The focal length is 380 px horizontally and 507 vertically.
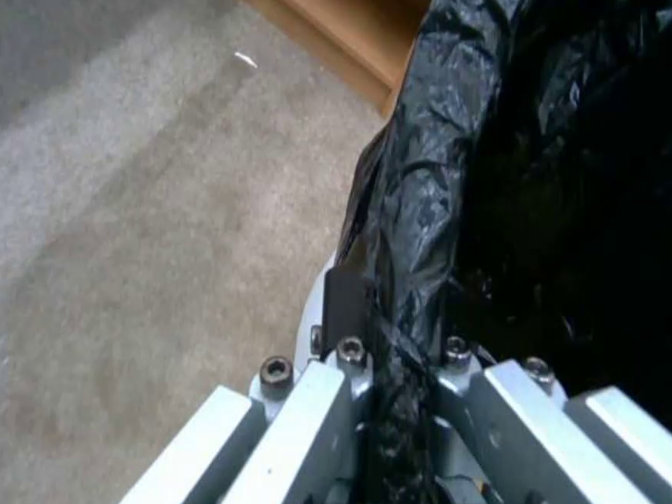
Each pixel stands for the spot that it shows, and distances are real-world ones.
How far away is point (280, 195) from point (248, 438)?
580 millimetres

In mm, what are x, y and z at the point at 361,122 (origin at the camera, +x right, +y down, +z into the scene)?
(55, -206, 802)

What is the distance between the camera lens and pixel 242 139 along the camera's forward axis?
66.3 centimetres

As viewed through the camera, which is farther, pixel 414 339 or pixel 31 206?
pixel 31 206

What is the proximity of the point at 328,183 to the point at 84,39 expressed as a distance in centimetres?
44.2

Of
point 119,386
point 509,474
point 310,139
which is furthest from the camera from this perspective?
point 310,139

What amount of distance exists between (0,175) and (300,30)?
0.56m

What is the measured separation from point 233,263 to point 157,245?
0.341ft

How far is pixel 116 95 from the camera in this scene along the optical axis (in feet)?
1.99

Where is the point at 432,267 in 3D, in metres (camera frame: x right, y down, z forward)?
(0.025, 0.003, 0.098)

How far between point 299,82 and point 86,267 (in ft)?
1.56

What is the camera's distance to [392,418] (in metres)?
0.09

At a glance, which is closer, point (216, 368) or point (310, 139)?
point (216, 368)

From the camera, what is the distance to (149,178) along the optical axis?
1.853 feet

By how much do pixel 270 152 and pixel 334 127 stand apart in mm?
154

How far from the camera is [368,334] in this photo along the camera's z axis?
0.10 m

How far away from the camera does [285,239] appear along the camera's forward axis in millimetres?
609

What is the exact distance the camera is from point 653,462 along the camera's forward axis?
0.06m

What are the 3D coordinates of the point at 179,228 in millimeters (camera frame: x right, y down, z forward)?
(-227, -25, 549)

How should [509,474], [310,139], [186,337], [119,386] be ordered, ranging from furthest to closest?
[310,139] → [186,337] → [119,386] → [509,474]

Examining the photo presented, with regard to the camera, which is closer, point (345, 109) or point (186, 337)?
point (186, 337)

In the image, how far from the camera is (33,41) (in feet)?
1.95

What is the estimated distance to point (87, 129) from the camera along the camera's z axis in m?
0.56
